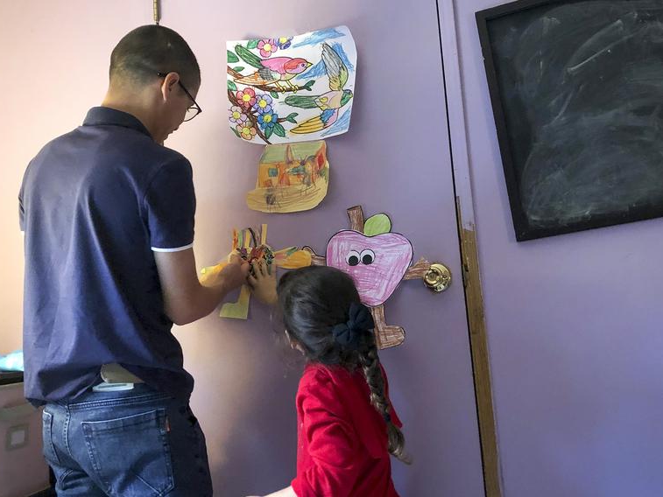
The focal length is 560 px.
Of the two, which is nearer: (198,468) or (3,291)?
(198,468)

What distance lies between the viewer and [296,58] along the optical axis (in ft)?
4.38

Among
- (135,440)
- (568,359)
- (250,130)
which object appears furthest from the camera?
(250,130)

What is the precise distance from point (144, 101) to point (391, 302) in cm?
65

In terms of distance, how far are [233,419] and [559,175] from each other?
928 millimetres

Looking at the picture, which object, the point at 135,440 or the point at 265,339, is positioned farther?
the point at 265,339

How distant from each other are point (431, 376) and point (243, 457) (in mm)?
493

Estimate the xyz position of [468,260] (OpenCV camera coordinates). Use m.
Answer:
(0.30, 0.03, 1.21)

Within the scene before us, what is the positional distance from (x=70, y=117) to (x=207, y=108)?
1.35ft

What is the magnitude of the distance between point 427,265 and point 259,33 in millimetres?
714

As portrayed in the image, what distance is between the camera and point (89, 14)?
1.56m

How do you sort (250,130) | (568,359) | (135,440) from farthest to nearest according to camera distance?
1. (250,130)
2. (568,359)
3. (135,440)

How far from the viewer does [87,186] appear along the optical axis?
0.93 m

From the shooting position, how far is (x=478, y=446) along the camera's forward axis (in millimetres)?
1172

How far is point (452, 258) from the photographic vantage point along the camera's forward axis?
1.22 metres

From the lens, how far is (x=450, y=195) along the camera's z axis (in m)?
1.23

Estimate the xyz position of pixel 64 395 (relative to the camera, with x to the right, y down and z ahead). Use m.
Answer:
(-0.44, 0.24, 0.92)

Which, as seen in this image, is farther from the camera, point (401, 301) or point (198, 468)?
point (401, 301)

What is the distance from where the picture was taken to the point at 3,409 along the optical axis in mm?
1317

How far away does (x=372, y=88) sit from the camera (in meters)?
1.30

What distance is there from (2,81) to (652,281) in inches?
69.3

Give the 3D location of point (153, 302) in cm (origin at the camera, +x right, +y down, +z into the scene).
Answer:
(-31, 9, 98)

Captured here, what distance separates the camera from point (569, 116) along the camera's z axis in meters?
1.17
